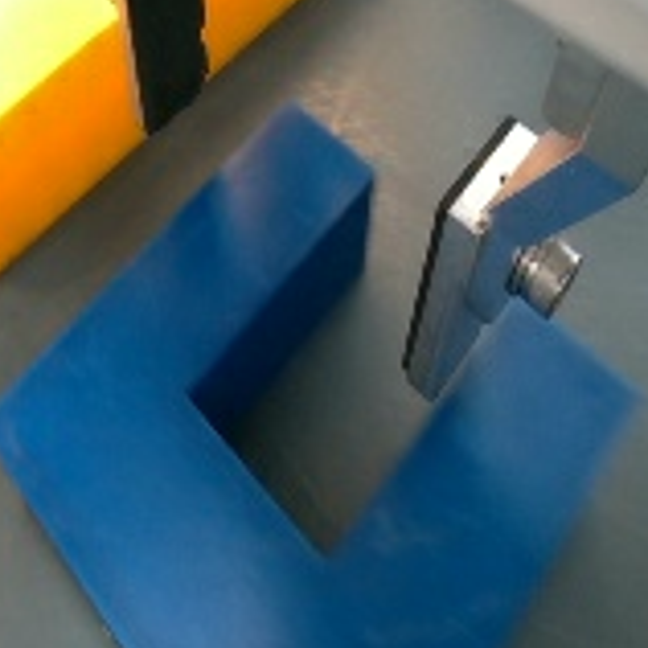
point <453, 449> vs point <403, 395> nearer camera:
point <453, 449>
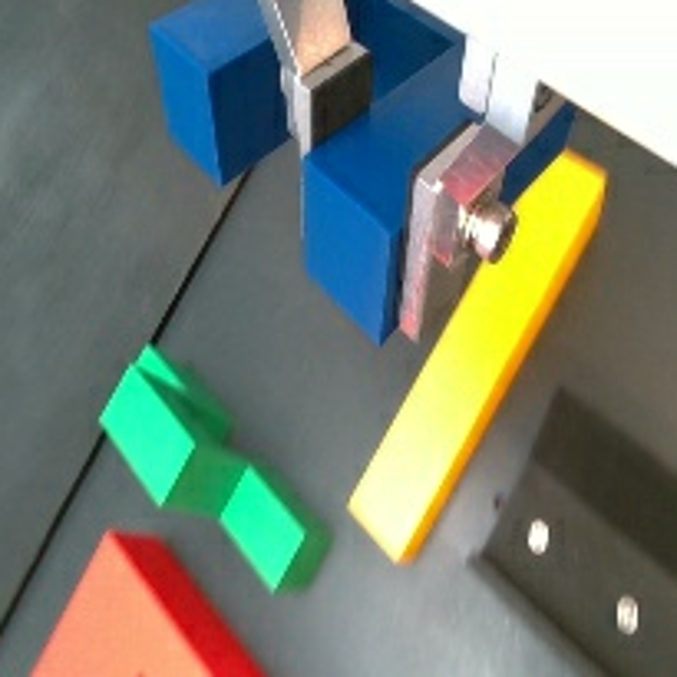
point <506, 90> vs point <84, 497> nearer camera:
point <506, 90>
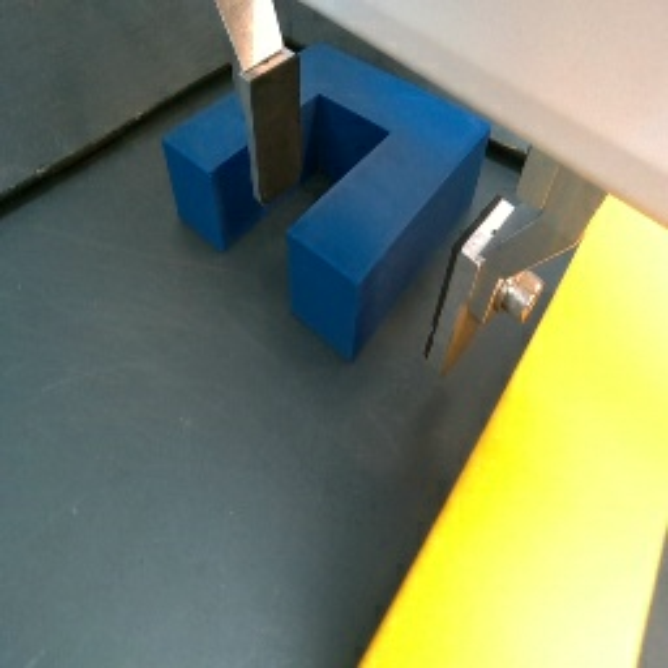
point <230, 103> vs point <126, 382> nearer camera:
point <126, 382>
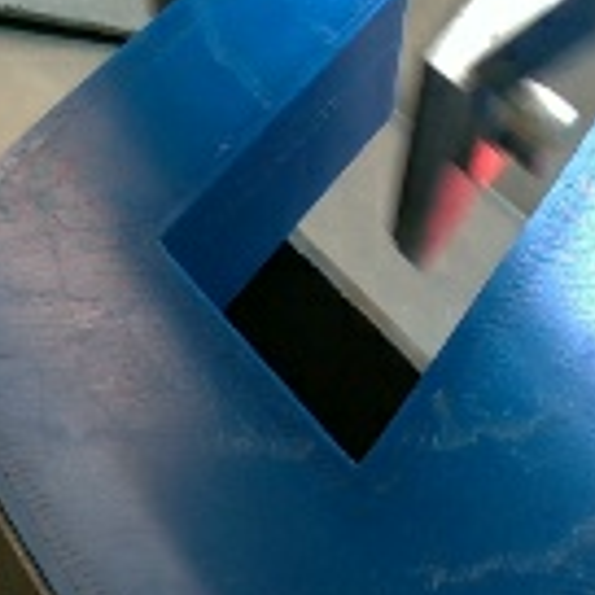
point <339, 369> vs point <67, 260> nearer camera:
point <67, 260>
